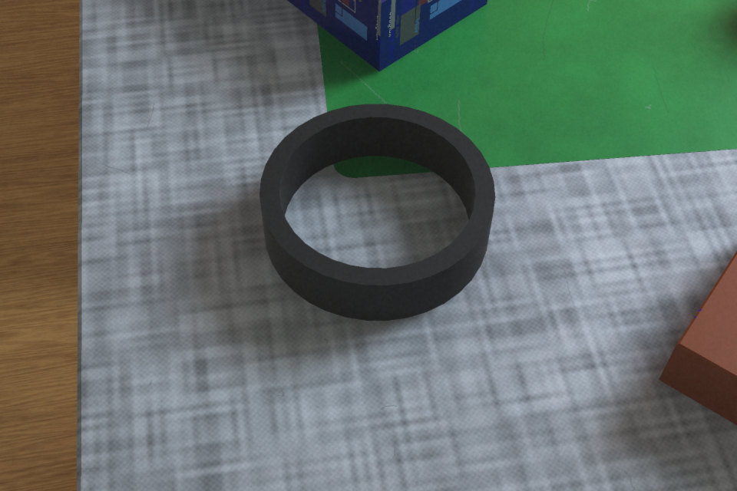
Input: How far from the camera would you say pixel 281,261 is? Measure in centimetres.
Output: Its depth is about 37.7 centimeters.
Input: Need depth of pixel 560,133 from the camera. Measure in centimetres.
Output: Estimated at 43.6 centimeters.
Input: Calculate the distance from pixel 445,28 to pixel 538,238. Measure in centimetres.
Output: Approximately 12.7 centimeters.
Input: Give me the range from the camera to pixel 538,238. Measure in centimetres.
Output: Around 40.2 centimeters.
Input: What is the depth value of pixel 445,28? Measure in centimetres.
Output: That's 47.3 centimeters.
